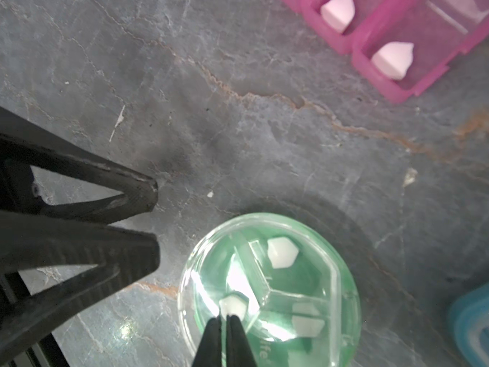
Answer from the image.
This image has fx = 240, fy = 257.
Prompt: Camera frame question: should the TCP go up or down to point at the green round pillbox seen at x=291, y=274?
Response: up

Prompt: Is the green round pillbox seen at x=291, y=274 still farther away than 32 mm along the line the tool tip is pointing? Return a boolean.
Response: false

Prompt: Give me the side offset to the green round pillbox seen at x=291, y=274, measured from the fingertips.
Response: right 29 mm

